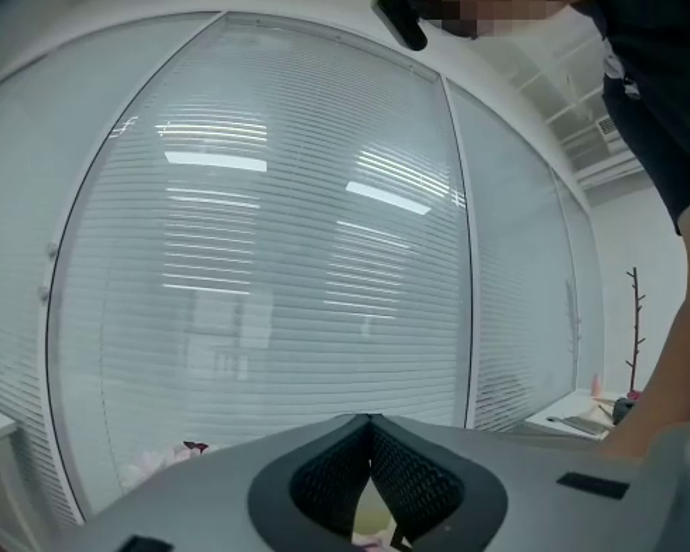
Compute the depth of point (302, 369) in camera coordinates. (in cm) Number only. 40.8
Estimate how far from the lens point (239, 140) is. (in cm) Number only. 48.1
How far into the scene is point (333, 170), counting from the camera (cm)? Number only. 53.4
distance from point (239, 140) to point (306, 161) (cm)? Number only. 18.0
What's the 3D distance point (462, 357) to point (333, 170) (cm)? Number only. 62.0
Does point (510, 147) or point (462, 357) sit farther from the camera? point (510, 147)
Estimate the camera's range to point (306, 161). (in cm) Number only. 51.8
